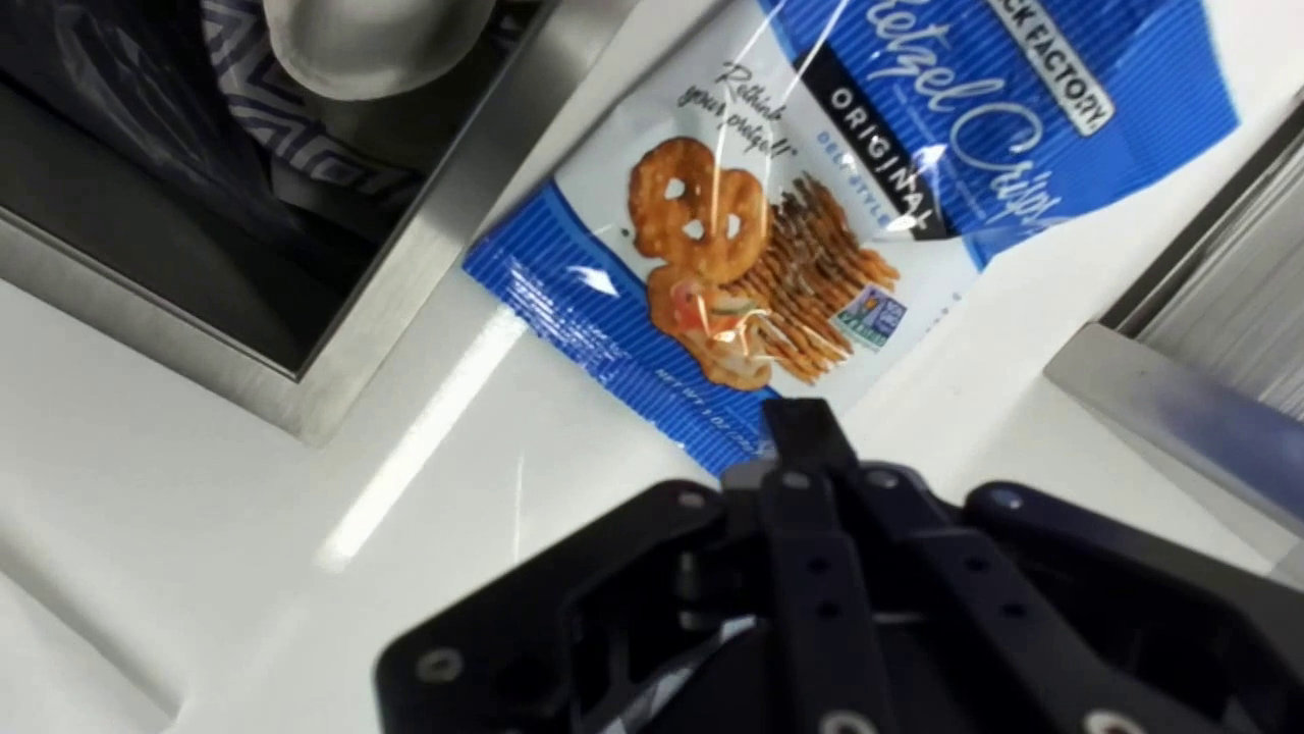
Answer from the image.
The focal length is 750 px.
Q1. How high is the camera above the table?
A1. About 223 mm

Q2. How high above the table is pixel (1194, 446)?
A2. About 63 mm

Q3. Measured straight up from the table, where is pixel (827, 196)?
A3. About 23 mm

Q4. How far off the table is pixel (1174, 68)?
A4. About 46 mm

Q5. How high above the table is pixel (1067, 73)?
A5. About 43 mm

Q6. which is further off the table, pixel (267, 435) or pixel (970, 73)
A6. Pixel (970, 73)

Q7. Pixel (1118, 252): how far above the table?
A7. About 0 mm

